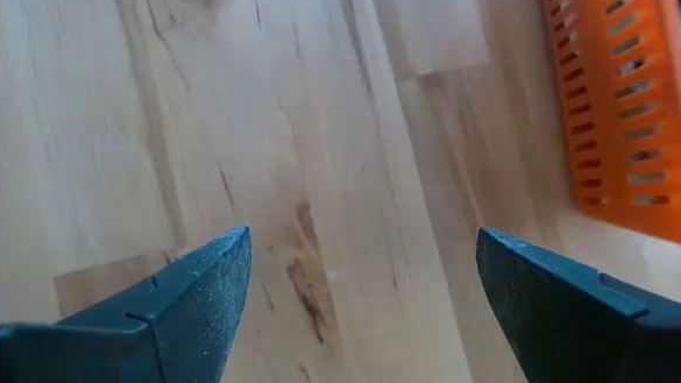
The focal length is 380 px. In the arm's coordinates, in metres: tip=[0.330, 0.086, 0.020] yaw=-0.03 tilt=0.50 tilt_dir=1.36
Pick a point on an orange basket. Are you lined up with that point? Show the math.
Orange basket: pixel (610, 2)
Going straight down, the gripper lands at: (352, 238)
Offset right in the image ≈ 0.081 m
Offset up in the image ≈ 0.077 m
Image right, in the arm's axes = (cos(yaw), sin(yaw)) = (cos(-0.03), sin(-0.03)) = (1.000, -0.030)
Image up, in the arm's axes = (-sin(yaw), cos(yaw)) = (0.030, 1.000)
Move = offset right × image right + offset up × image up = 0.081 × (1.000, -0.030) + 0.077 × (0.030, 1.000) = (0.083, 0.075) m
Goal = tip + move = (0.330, 0.086) + (0.083, 0.075) = (0.413, 0.161) m
Distance to move = √(0.083² + 0.075²) = 0.112 m
Lined up (within 0.02 m)? 0.112 ≥ 0.02, so no
